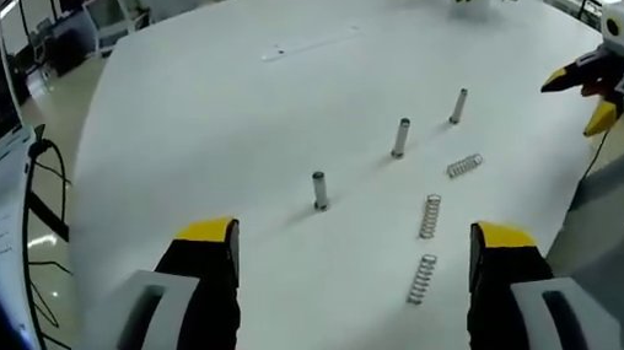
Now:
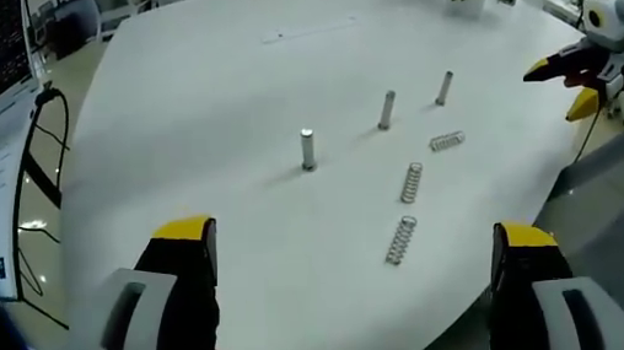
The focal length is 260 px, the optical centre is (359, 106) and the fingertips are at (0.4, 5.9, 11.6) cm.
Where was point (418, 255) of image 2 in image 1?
[439, 292]
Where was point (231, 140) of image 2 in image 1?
[237, 177]
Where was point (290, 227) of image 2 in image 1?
[307, 272]
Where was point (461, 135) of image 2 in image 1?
[478, 158]
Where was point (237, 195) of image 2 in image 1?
[250, 238]
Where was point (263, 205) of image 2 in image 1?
[277, 249]
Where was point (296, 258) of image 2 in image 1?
[316, 302]
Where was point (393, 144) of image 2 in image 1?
[408, 173]
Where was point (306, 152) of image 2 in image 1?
[318, 192]
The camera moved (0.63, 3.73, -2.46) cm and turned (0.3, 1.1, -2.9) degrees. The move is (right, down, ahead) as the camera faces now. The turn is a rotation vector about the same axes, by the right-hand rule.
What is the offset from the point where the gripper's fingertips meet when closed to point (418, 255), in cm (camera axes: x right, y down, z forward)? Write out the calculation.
Same point in image 1: (439, 292)
Lens distortion: too large to triangulate
Depth by eye ≈ 21.7 cm
Right of the camera ≈ 5.7 cm
Down from the camera ≈ 14.4 cm
From the fingertips = (right, down, depth) - fingertips = (5.7, 14.4, 21.7) - (0.4, 5.9, 11.6) = (5.3, 8.5, 10.1) cm
Between the fingers? no
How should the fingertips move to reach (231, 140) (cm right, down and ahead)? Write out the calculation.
Same point in image 1: (237, 177)
Lens distortion: too large to triangulate
Depth by eye ≈ 30.6 cm
Right of the camera ≈ -16.6 cm
Down from the camera ≈ 4.5 cm
From the fingertips = (right, down, depth) - fingertips = (-16.6, 4.5, 30.6) - (0.4, 5.9, 11.6) = (-17.0, -1.4, 19.0) cm
Between the fingers? no
